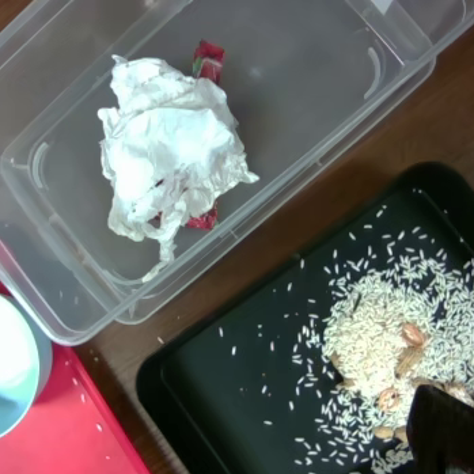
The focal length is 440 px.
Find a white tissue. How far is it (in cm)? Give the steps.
Location: (171, 144)
Edges: (107, 177), (235, 127)
Size in pixels = sqrt((235 - 107)^2 + (177 - 127)^2) = 137 px
Real size: about 10.0 cm
Depth = focal length * real size / size in pixels = 440 * 10.0 / 137 = 32.1 cm
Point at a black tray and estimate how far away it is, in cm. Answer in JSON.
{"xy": [208, 408], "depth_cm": 34.9}
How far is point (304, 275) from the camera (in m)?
0.340
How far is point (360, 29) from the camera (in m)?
0.340
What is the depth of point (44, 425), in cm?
36.9
